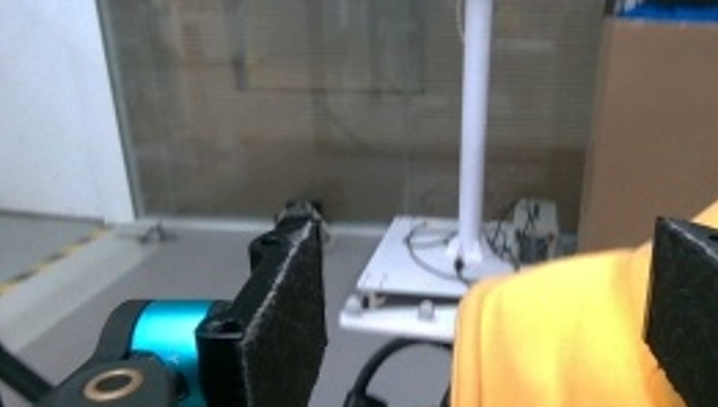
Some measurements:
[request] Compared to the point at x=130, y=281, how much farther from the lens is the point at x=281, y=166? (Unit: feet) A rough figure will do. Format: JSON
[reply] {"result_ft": 1}
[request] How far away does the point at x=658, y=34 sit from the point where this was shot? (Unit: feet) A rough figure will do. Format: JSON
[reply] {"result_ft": 5}
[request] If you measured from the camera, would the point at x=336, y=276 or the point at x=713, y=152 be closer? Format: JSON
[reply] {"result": "point at x=713, y=152"}
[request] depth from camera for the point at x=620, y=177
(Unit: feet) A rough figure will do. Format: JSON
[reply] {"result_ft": 5}
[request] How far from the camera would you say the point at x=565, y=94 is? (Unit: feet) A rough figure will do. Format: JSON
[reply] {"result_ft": 6}
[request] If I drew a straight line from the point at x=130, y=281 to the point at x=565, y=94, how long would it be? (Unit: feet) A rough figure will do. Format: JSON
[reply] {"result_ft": 5}
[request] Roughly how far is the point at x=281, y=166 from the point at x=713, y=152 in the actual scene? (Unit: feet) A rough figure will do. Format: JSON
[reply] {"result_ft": 5}
